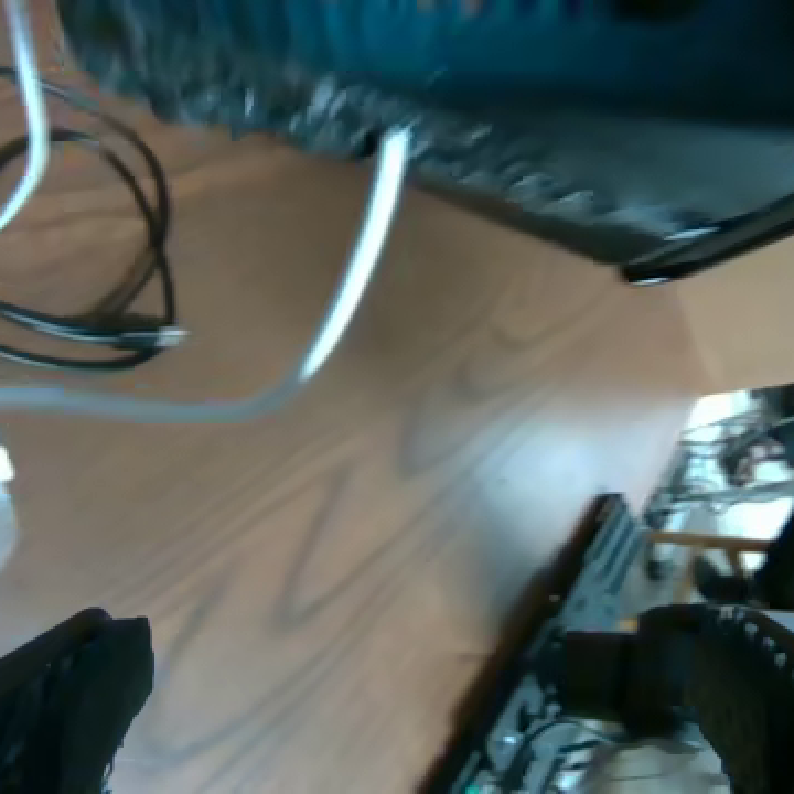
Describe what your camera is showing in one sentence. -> A brown wood-grain surface holds a looped black cable and a pale cable running to a dark object at the top, with a cluttered area beyond the edge at the lower right.
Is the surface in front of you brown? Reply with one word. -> Yes
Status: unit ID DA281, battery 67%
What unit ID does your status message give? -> The unit ID is DA281.
Should the hand be moved left or right to match up with the black coil at x=43, y=243? -> left
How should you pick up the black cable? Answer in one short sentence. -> Grip its loops together gently and lift slowly so that it doesn't snag or tangle.
How much more forward travel do the fingers need to be level with the black coil at x=43, y=243 in millimetres? -> 270
